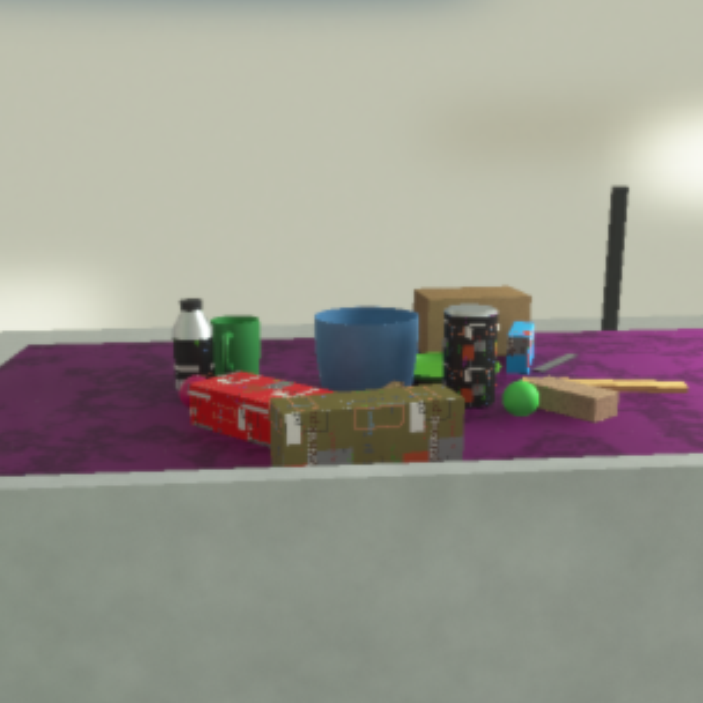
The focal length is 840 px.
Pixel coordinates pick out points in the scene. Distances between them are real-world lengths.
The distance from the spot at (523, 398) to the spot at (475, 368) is 72 millimeters.
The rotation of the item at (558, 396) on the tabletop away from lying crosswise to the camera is 50 degrees.
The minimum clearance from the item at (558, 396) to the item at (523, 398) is 22 millimeters.
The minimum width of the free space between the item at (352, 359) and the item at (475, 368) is 37 millimeters.
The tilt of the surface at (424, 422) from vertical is 0 degrees.
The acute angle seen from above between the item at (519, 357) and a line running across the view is 75 degrees.
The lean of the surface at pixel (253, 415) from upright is 0 degrees.
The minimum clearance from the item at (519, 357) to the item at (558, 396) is 126 millimeters.
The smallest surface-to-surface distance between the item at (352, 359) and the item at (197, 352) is 143 millimeters.
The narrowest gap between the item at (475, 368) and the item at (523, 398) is 24 millimeters.
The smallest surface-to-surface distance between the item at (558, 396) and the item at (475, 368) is 37 millimeters.
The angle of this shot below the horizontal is 12 degrees.
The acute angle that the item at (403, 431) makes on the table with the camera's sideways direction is 17 degrees.
